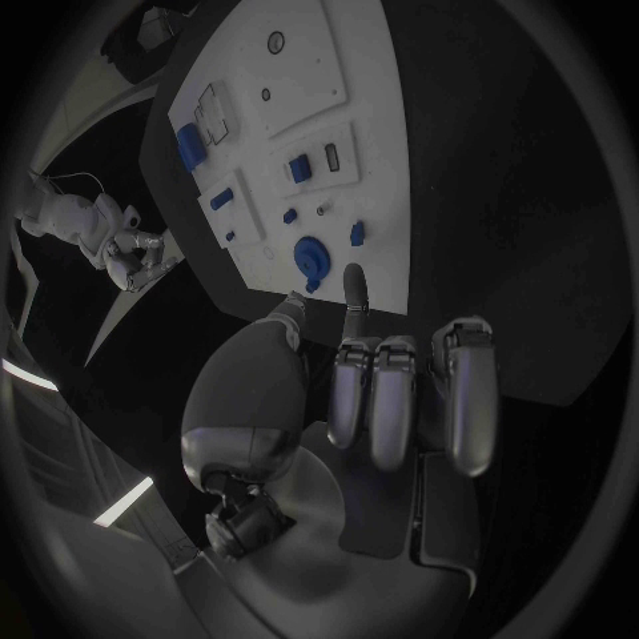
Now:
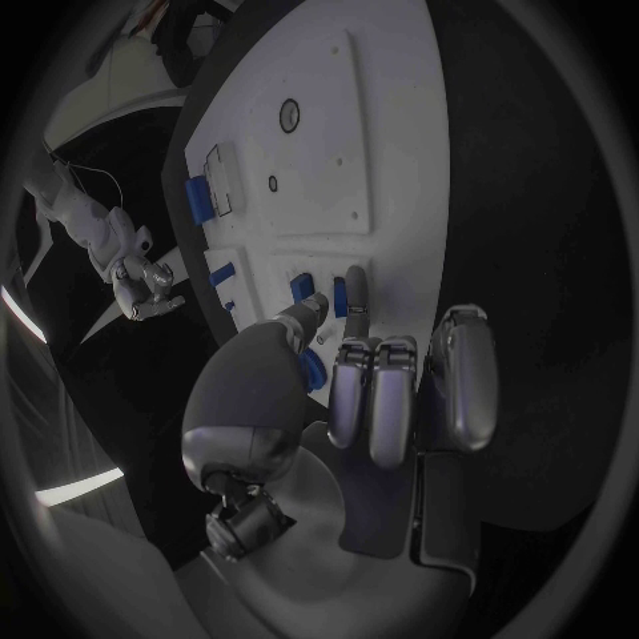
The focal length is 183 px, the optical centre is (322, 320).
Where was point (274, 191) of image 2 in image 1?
[267, 99]
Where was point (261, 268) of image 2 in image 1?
[258, 178]
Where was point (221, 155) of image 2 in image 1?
[215, 90]
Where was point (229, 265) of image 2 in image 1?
[226, 190]
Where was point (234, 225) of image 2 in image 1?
[229, 152]
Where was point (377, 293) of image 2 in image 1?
[360, 148]
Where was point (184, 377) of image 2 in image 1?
[190, 364]
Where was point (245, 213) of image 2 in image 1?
[239, 135]
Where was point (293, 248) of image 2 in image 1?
[287, 142]
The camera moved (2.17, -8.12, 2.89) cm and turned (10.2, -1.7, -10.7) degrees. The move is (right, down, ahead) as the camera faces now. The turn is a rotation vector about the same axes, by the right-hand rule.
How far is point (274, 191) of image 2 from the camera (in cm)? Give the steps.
In image 1: (267, 99)
Lens distortion: too large to triangulate
Depth by eye ~ 14.3 cm
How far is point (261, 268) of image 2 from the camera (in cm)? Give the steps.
In image 1: (258, 178)
Lens distortion: too large to triangulate
Depth by eye ~ 22.5 cm
